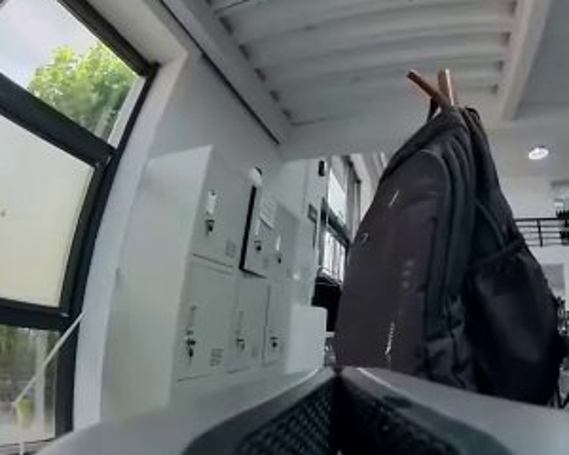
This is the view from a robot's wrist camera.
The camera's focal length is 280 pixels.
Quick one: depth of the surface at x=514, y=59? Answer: 1.29 m.
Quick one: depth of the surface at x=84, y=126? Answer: 1.38 m.
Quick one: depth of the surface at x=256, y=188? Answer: 1.44 m.
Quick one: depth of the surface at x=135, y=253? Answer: 1.18 m.
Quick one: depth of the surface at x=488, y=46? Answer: 1.40 m.
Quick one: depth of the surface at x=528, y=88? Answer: 1.59 m.
